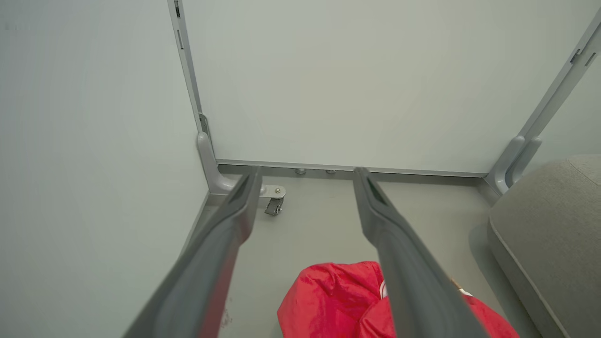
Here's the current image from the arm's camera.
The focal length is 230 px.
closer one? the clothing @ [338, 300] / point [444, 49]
The clothing @ [338, 300].

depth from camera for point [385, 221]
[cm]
About 8.2 cm.

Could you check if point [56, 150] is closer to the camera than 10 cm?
No.

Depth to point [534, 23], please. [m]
About 0.499 m.

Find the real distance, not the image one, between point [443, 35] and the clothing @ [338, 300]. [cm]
About 60.6 cm.

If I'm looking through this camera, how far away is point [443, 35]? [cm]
About 51.6 cm.

